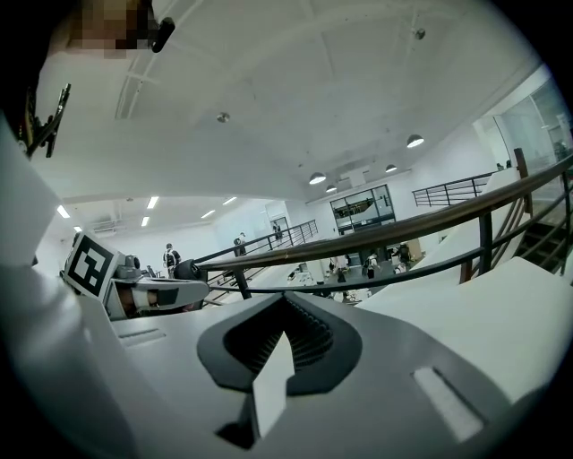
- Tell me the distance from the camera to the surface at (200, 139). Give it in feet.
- 6.6 ft
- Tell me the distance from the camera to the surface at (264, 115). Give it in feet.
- 7.6 ft
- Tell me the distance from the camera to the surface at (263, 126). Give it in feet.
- 8.4 ft
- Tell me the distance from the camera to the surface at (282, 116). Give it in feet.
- 8.2 ft
